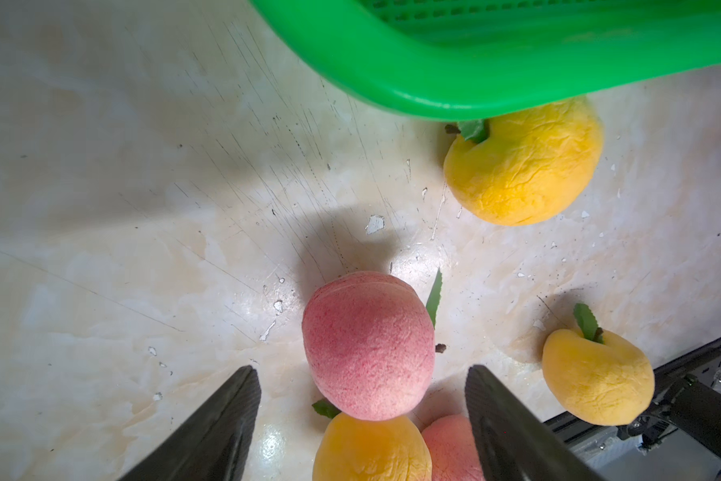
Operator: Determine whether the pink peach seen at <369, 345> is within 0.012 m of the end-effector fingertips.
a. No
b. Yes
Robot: a. No
